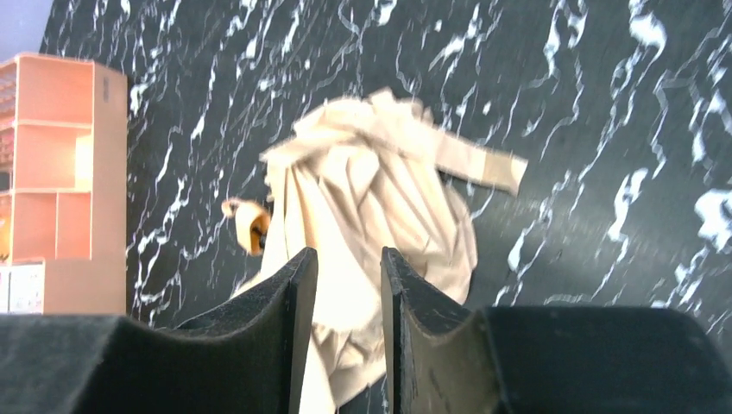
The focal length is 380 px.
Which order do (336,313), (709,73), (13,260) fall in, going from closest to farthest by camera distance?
(336,313) → (709,73) → (13,260)

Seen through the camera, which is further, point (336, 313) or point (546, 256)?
point (546, 256)

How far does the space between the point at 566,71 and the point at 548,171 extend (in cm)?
8.0

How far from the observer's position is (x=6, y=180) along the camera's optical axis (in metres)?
0.52

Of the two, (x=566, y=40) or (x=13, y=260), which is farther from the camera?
(x=13, y=260)

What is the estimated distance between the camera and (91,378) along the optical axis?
32mm

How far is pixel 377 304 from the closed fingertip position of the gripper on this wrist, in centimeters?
7.5

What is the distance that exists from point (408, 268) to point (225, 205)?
0.32 m

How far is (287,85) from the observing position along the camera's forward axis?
1.287 feet

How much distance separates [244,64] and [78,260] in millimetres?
290

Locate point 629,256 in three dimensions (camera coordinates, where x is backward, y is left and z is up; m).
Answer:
(-0.265, -0.188, -0.033)

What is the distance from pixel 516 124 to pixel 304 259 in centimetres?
24.2

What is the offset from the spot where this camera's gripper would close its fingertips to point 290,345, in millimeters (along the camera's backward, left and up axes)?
(51, 12, -18)

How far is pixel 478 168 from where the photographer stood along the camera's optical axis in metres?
0.30

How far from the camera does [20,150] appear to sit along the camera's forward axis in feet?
1.39

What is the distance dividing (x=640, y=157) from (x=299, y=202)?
24.4 cm

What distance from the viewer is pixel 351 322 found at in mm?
216

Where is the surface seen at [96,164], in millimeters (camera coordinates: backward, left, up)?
(-447, 326, 56)

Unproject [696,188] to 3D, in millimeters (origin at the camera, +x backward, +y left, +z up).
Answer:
(-253, -226, 15)

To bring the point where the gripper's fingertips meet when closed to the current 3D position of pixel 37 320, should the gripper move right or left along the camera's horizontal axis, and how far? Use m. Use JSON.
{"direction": "left", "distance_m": 0.021}

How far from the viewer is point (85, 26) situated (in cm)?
54.1

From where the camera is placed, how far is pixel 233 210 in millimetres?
398

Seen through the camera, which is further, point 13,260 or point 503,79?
point 13,260

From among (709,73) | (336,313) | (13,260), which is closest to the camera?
(336,313)

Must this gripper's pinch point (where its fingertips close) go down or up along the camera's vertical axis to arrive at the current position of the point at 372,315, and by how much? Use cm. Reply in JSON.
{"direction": "down", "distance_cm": 4.2}

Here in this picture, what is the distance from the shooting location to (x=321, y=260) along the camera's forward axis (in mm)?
223

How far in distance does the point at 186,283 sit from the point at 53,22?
49.0 cm
